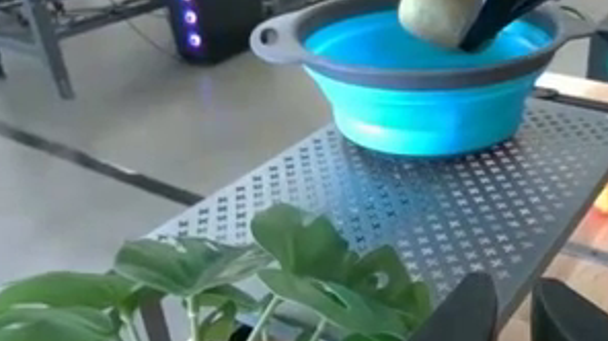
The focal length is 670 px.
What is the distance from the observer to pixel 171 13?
12.123ft

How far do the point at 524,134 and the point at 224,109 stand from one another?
272.7cm

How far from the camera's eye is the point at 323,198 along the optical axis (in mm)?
435

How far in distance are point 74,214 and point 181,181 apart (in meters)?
0.361

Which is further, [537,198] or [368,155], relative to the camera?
[368,155]

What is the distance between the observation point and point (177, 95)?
11.024 ft

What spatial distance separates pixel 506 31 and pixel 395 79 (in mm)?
156

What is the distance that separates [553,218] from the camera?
0.380 m

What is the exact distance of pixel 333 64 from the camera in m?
0.418

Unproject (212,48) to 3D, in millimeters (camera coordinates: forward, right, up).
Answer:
(3691, -449, 636)

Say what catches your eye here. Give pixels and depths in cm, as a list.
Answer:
- fruit [444, 9]: 44.3 cm

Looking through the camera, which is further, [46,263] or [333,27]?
[46,263]

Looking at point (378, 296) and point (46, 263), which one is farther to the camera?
point (46, 263)

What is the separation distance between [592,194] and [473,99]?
0.099 metres

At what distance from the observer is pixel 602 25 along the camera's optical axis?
209.4 centimetres

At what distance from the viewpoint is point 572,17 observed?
17.95 inches

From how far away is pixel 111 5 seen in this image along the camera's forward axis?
3.849 metres

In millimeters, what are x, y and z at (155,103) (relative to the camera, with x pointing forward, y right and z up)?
(3281, -654, 302)
